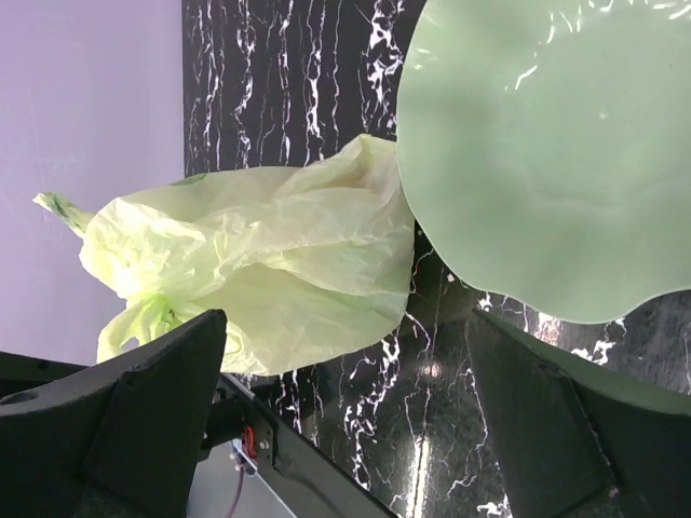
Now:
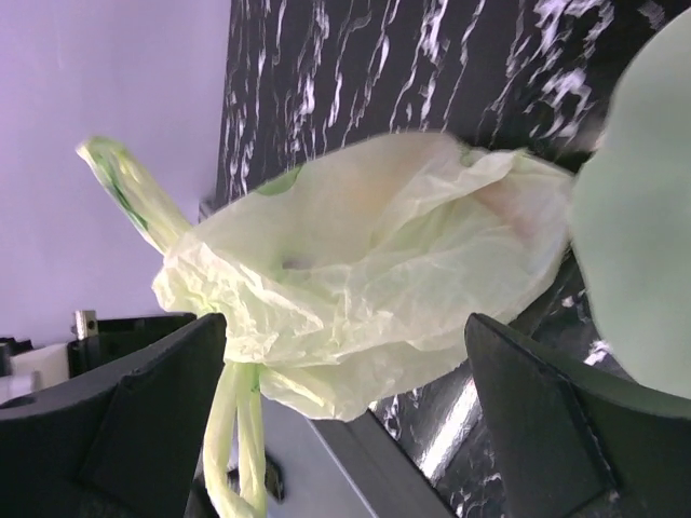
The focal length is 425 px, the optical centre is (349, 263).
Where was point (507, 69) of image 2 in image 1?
[363, 122]
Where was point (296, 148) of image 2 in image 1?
hidden
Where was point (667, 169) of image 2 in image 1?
[454, 134]
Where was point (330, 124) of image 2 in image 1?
hidden
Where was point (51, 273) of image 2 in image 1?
hidden
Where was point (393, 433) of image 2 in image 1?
[365, 484]
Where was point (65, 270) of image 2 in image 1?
hidden
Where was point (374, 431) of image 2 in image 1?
[349, 491]
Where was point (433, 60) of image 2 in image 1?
[318, 136]
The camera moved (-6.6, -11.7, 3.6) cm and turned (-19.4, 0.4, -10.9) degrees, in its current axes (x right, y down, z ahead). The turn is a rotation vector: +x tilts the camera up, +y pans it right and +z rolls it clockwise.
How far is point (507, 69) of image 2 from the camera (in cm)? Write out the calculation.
Match in image 1: (363, 122)
Lens distortion: small
Corrected for the turn = (363, 122) rotated by (19.4, -0.4, 10.9) degrees = (410, -58)
Parallax in y = -58 - 69 = -127 px
Pixels from centre = -58 - 263 = -321 px
Depth = (focal length * move down - pixels from centre * move ahead) / parallax = (425 * (-11.7) - (-321) * 3.6) / (-127) = (-4972.5 - (-1155.6)) / (-127) = -3816.9 / (-127) = 30.1 cm
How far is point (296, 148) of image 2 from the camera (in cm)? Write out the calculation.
Match in image 1: hidden, so can't triangulate
Estimated depth ≈ 53.5 cm
